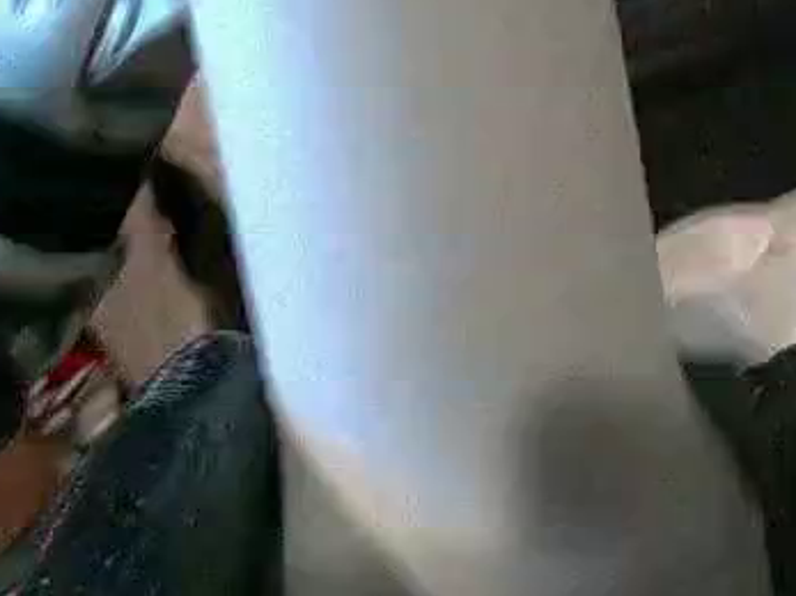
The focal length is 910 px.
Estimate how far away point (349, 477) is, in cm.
8.0
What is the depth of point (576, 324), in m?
0.078
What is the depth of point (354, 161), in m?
0.077
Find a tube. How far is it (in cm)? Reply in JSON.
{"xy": [432, 216], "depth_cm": 7.6}
